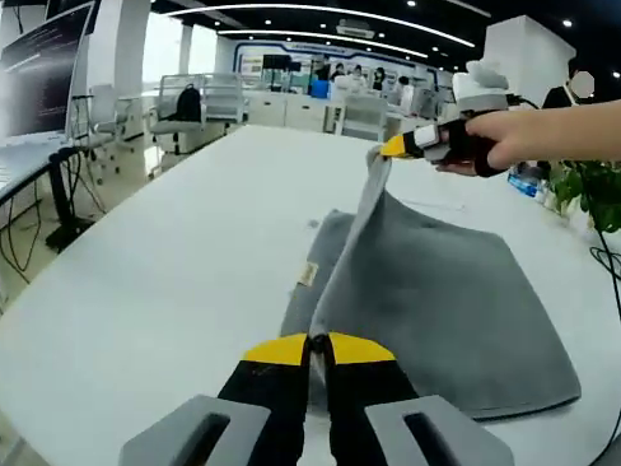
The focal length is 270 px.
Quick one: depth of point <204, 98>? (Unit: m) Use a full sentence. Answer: Point <204, 98> appears at a camera distance of 2.47 metres.
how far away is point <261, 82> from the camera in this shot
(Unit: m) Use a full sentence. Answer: Point <261, 82> has a depth from the camera of 5.02 metres.
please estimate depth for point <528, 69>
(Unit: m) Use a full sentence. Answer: Point <528, 69> lies at roughly 2.01 metres from the camera.
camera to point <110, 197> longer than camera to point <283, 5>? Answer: No.
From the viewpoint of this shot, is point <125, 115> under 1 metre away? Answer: No.
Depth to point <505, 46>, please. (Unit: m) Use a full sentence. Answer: The camera sees point <505, 46> at a depth of 2.27 metres.
